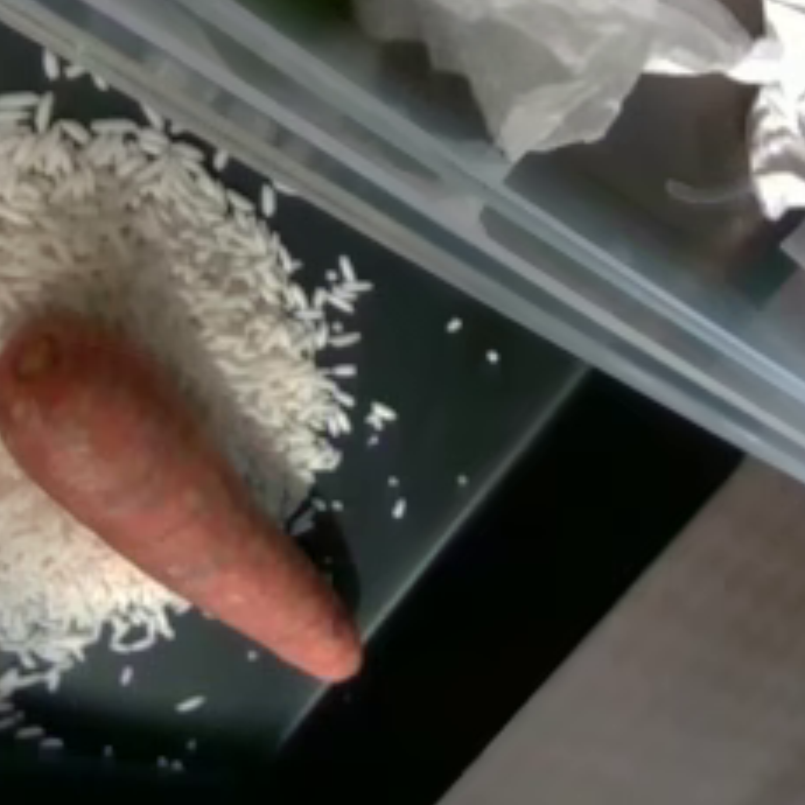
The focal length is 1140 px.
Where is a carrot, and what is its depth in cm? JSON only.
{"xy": [103, 439], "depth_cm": 18.1}
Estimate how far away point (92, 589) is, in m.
0.238
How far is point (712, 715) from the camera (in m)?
0.378
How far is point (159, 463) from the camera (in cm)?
18.9
